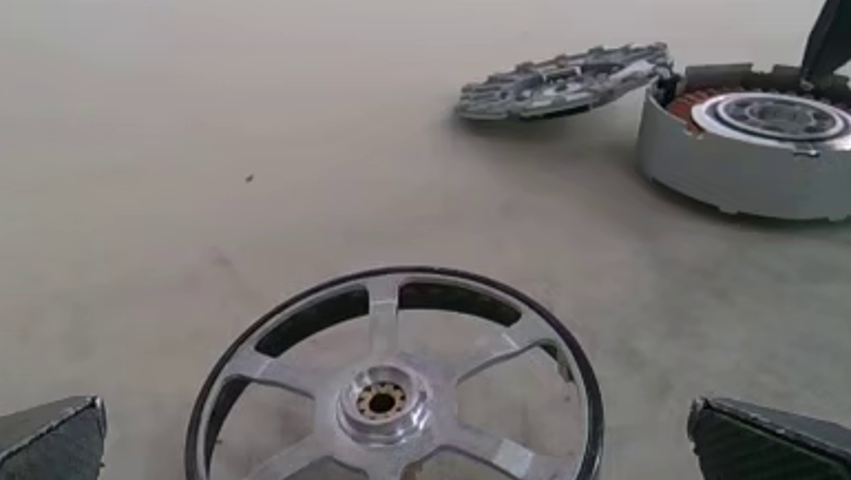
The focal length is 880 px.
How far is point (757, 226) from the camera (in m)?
0.30
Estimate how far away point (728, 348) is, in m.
0.24
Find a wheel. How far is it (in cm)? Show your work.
Pixel: (387, 405)
Edges: (186, 455), (600, 455)
Apparent span = 600 - 186 = 414 px
Physical span ~ 8.2 cm
Depth = focal length * physical span / apparent span = 880 * 8.2 / 414 = 17.4 cm
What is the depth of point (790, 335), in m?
0.25
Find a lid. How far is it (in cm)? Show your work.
Pixel: (540, 96)
Edges: (455, 108), (671, 62)
Apparent span = sqrt((671 - 455)**2 + (108 - 62)**2) = 221 px
Physical span ~ 8.8 cm
Depth = focal length * physical span / apparent span = 880 * 8.8 / 221 = 35.0 cm
